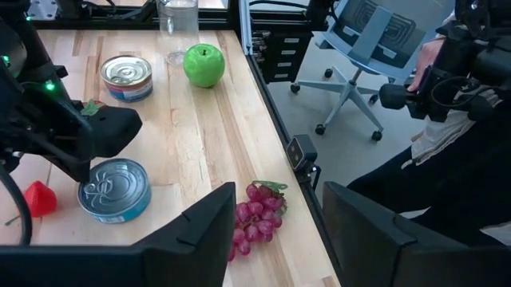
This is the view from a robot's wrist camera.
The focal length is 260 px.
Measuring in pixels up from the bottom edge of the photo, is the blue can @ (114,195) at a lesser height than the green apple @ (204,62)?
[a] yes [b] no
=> [a] yes
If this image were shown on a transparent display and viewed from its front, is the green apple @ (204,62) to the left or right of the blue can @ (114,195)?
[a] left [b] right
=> [b] right
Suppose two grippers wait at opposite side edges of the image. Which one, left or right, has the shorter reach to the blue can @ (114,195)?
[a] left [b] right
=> [a] left
